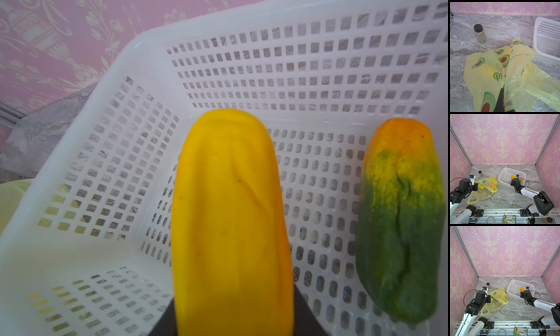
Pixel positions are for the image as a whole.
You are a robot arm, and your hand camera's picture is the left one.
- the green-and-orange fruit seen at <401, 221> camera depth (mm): 113
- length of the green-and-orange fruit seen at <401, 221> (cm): 12.4
